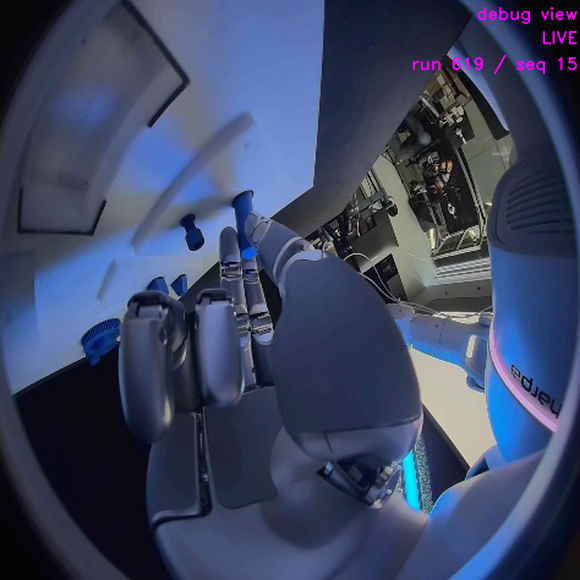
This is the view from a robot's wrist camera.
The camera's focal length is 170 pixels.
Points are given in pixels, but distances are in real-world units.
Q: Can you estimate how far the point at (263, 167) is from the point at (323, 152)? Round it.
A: 9 cm
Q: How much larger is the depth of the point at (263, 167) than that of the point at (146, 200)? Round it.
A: 5 cm
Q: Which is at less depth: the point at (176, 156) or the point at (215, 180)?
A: The point at (176, 156)
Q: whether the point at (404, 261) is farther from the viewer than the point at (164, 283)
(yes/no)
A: Yes
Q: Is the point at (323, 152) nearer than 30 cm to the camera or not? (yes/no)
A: Yes
